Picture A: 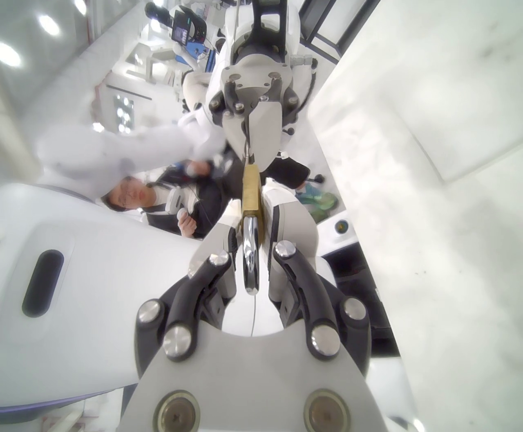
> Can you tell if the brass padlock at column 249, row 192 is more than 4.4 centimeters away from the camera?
yes
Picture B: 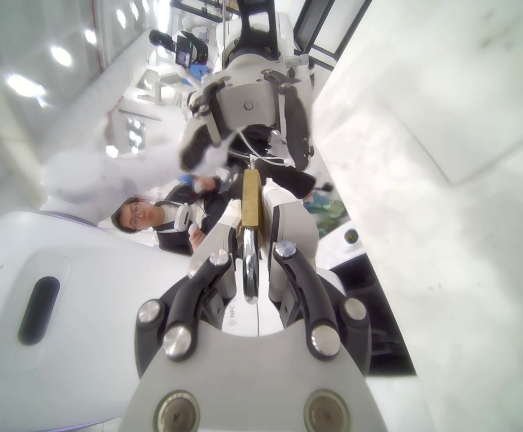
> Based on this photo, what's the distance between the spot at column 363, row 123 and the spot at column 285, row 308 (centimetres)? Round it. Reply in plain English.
They're about 35 centimeters apart.
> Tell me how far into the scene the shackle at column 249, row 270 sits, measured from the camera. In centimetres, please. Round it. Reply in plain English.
It's roughly 10 centimeters from the lens.
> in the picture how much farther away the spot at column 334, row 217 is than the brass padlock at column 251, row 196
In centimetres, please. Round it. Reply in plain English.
Close to 98 centimeters.
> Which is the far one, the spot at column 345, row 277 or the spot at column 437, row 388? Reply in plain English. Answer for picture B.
The spot at column 345, row 277 sits farther back.
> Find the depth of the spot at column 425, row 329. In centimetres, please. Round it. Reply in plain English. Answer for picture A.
21 centimeters, roughly.
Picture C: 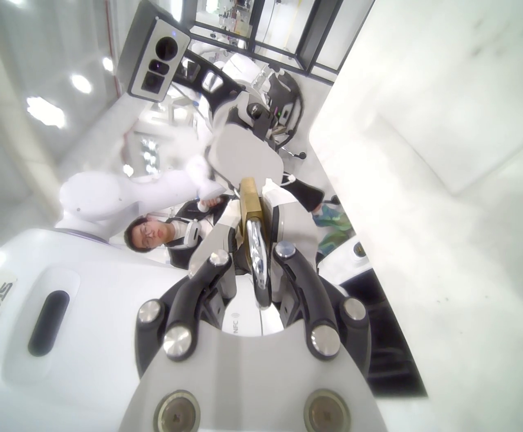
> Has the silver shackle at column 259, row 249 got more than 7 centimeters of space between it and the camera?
yes
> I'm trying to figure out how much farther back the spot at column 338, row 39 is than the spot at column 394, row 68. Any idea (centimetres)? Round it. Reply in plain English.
About 92 centimeters further away.
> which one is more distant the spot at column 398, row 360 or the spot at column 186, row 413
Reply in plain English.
It's the spot at column 398, row 360.
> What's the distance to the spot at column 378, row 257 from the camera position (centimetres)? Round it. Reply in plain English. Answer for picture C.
The spot at column 378, row 257 sits about 28 centimeters away.
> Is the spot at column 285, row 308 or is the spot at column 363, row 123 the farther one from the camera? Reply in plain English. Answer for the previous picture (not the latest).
The spot at column 363, row 123 is more distant.
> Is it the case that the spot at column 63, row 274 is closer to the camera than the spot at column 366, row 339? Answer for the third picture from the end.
no
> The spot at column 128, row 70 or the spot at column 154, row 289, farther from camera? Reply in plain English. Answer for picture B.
The spot at column 128, row 70 is the more distant one.
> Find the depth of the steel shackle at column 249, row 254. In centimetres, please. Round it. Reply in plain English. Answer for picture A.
Depth: 9 centimeters.
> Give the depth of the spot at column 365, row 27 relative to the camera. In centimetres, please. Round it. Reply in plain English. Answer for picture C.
Roughly 35 centimeters.
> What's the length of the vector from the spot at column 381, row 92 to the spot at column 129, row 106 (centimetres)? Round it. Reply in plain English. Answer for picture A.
The distance is about 514 centimeters.
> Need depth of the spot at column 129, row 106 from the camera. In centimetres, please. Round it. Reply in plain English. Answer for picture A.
402 centimeters from the camera.
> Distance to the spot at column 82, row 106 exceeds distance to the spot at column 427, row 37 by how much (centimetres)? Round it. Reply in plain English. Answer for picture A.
Just about 312 centimeters.
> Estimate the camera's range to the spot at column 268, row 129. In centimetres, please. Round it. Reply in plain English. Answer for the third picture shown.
The camera is 17 centimeters from the spot at column 268, row 129.
